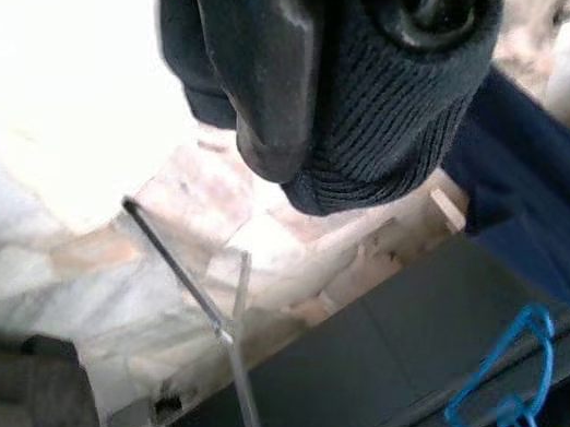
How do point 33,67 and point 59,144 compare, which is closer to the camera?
Looks like point 33,67.

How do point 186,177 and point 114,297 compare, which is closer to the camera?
Looks like point 186,177.

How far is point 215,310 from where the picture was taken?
It's 94 centimeters away.

